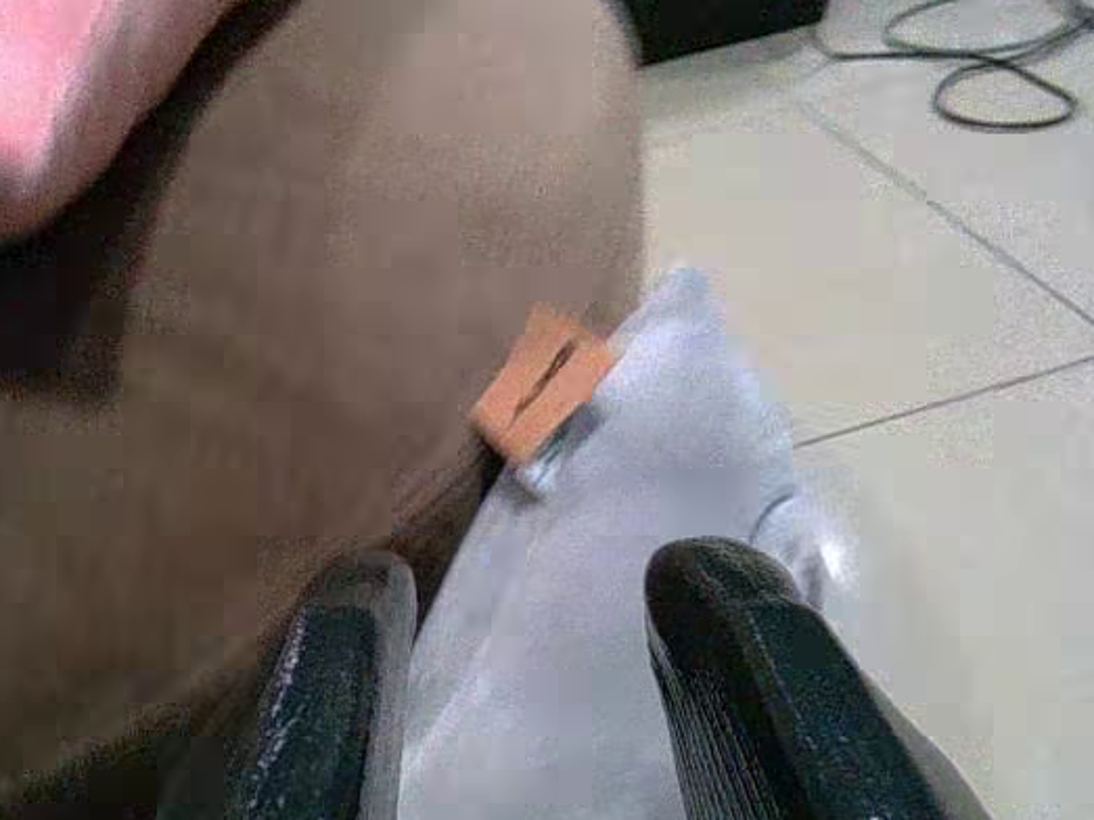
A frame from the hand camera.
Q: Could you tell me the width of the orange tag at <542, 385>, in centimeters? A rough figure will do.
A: roughly 5 centimeters
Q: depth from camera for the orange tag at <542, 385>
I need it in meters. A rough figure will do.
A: roughly 0.27 meters
